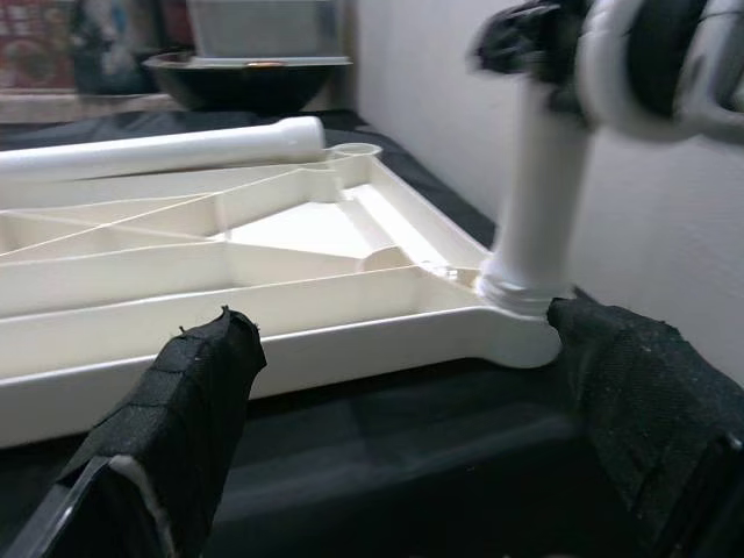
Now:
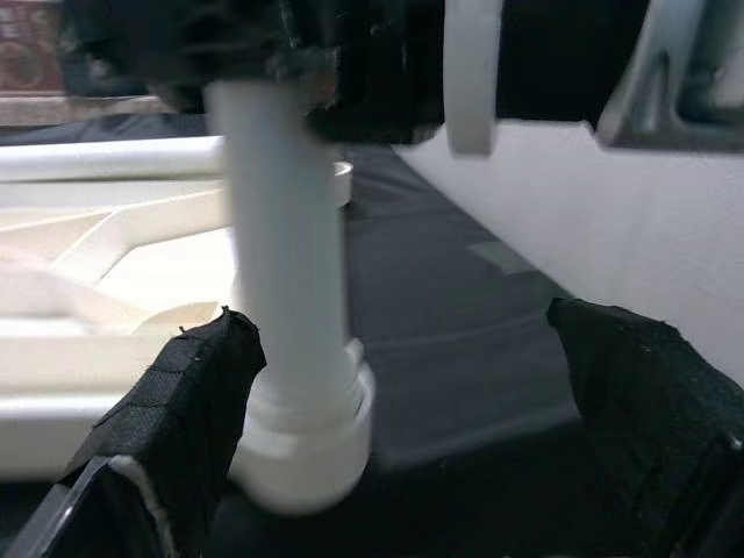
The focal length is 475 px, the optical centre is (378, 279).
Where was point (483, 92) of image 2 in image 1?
moved
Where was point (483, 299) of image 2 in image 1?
hidden
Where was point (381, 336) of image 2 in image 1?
hidden
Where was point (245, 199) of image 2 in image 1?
moved
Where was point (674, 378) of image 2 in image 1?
on the gripper
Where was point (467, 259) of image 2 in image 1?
hidden
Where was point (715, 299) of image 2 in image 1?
out of view
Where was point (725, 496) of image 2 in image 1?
on the gripper
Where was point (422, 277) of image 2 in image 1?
hidden
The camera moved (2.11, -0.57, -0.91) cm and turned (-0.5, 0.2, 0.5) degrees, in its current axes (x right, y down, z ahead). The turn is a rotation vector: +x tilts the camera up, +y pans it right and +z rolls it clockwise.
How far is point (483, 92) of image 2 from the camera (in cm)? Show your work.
Match in image 1: it moved, so can't triangulate
Depth by eye ≈ 8.9 cm
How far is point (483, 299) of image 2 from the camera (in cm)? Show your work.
Match in image 1: hidden, so can't triangulate
Depth by eye ≈ 35.5 cm
